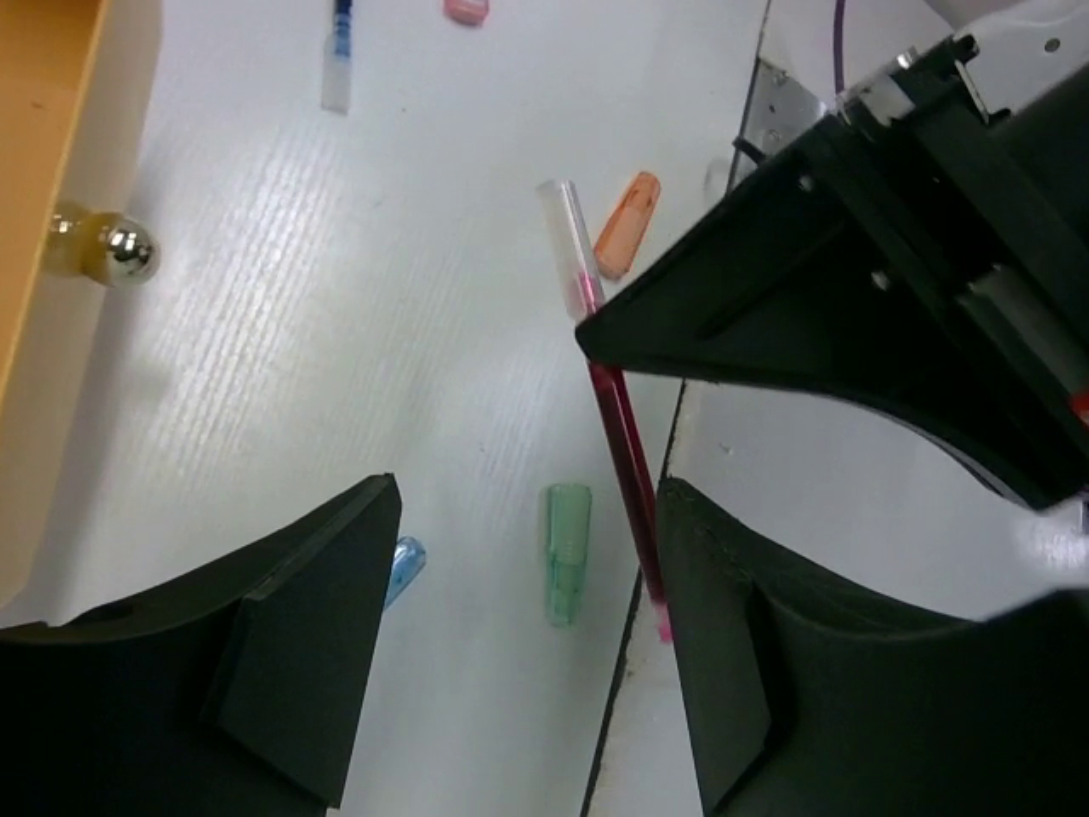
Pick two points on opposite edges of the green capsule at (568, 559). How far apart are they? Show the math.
Real size ≈ 8.5 cm
Opposite edges: (568, 484), (568, 625)
Apparent size = 625 - 484 = 141 px
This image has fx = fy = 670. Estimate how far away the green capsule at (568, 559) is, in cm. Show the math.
Distance = focal length · real size / apparent size = 670 · 8.5 / 141 = 40.4 cm
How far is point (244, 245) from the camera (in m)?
0.347
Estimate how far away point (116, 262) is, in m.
0.198
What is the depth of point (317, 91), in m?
0.376
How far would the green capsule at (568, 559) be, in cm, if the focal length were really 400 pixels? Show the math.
Distance = focal length · real size / apparent size = 400 · 8.5 / 141 = 24.1 cm
